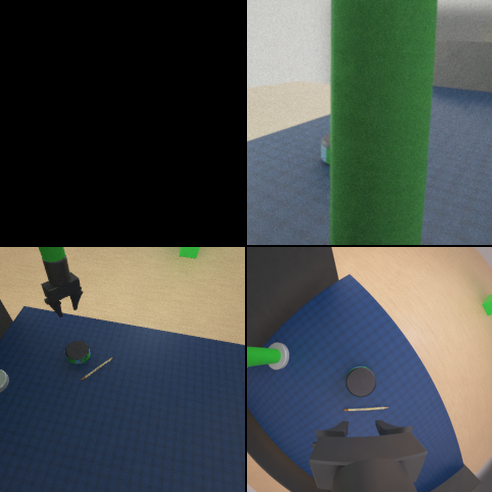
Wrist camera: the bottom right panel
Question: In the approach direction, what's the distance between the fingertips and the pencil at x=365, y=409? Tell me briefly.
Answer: Around 21.3 cm forward.

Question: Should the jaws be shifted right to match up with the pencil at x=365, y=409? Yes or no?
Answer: Yes.

